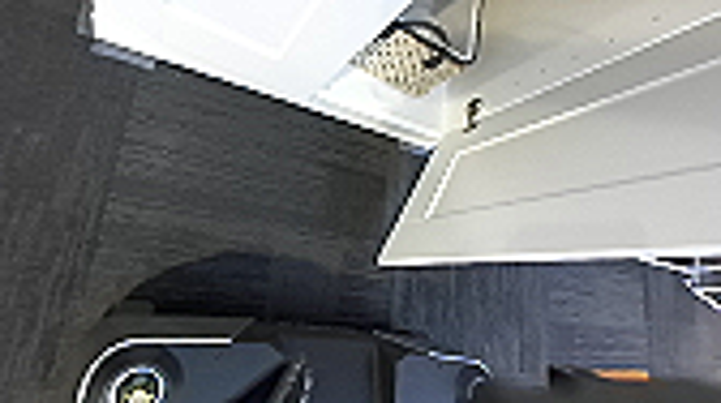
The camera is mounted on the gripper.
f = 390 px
What's the depth of the woven basket at (401,57) in this frame, in millimetres? A rough figure will do. Reply in plain English. From the viewpoint of this photo, the woven basket at (401,57) is 839 millimeters away.
Camera-wise, pixel (465,160) or pixel (130,36), which is closer? Reply in plain English. Out of pixel (465,160) and pixel (130,36), closest to the camera is pixel (130,36).
In this photo, does pixel (615,242) lie less than 900 millimeters from the point the shot was taken from? yep
So how far away from us is pixel (195,203) in this picture, in millimetres? A rough figure will do. Reply in plain English. By my estimate, pixel (195,203) is 756 millimeters from the camera.
I'd like the distance from the camera to pixel (36,40). (Unit: millimetres) A rough figure will do. Reply in plain English. The camera is separated from pixel (36,40) by 658 millimeters.
Quick one: depth of pixel (182,126), in millimetres? A rough figure will do. Reply in plain English. Pixel (182,126) has a depth from the camera of 762 millimeters.
